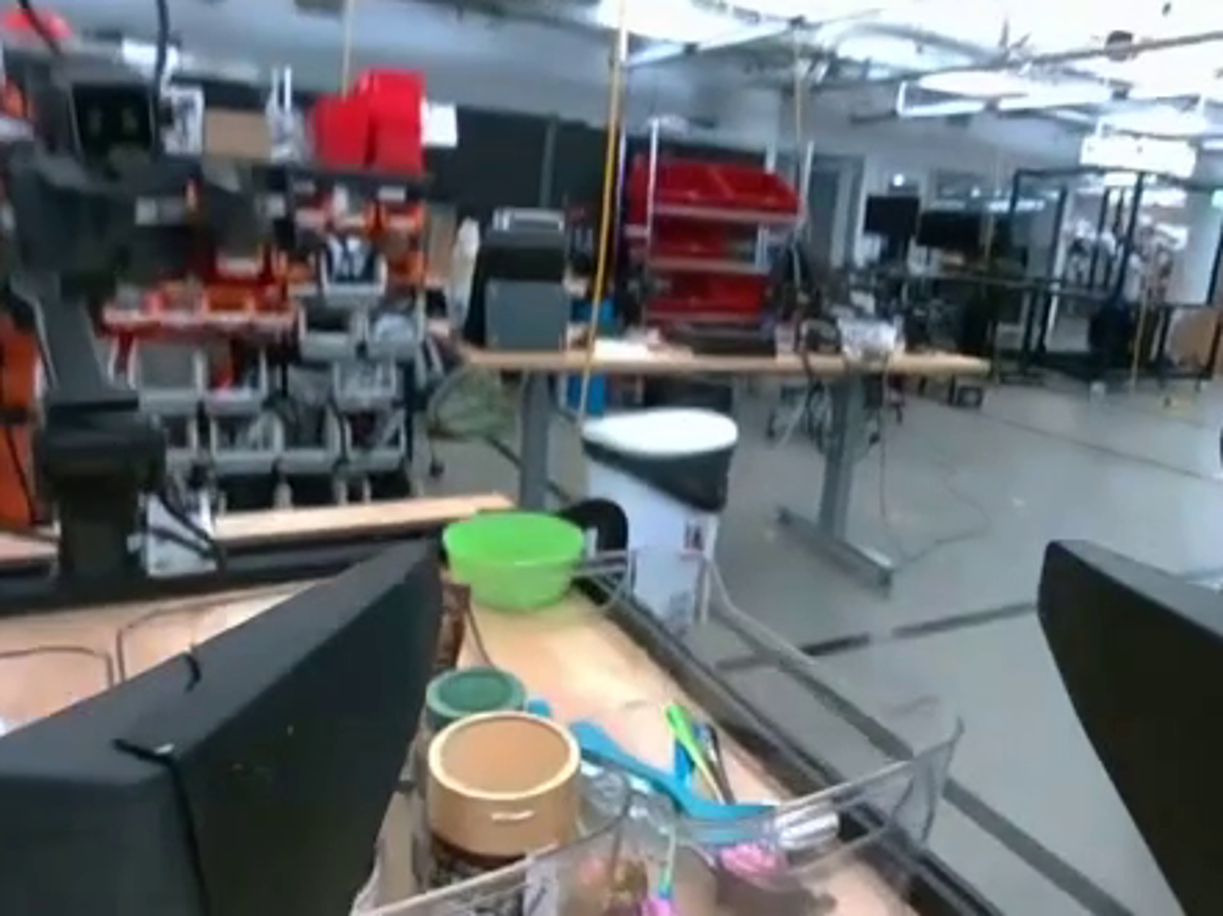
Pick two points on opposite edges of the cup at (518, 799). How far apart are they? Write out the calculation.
Physical size ≈ 5.6 cm
Endpoints: (427, 799), (579, 799)
Apparent size = 579 - 427 = 152 px
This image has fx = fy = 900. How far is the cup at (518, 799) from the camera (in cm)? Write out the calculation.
Depth = focal length · physical size / apparent size = 900 · 5.6 / 152 = 33.2 cm
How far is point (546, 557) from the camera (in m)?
0.78
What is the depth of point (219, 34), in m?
4.68
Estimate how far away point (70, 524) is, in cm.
66.5
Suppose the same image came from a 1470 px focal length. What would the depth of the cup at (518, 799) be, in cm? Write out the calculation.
Depth = focal length · physical size / apparent size = 1470 · 5.6 / 152 = 54.2 cm
